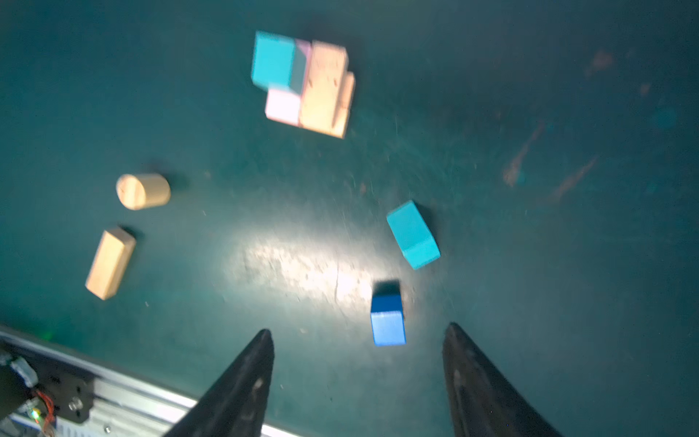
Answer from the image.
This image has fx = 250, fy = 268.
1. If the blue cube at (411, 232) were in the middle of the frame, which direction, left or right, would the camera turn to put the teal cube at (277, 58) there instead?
left
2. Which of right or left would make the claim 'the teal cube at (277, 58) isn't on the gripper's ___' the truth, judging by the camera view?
right
